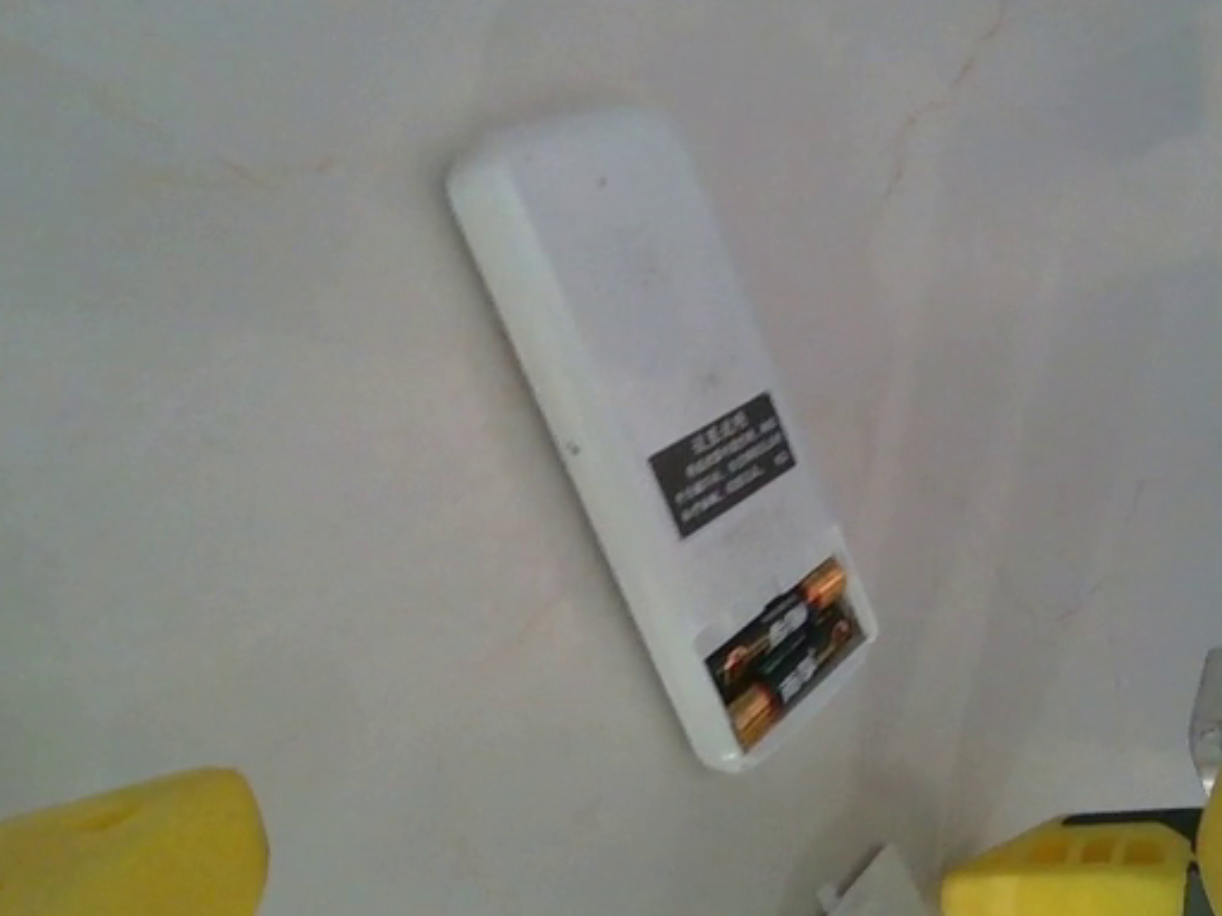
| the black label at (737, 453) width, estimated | 0.6 inches |
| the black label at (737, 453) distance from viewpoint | 7.5 inches |
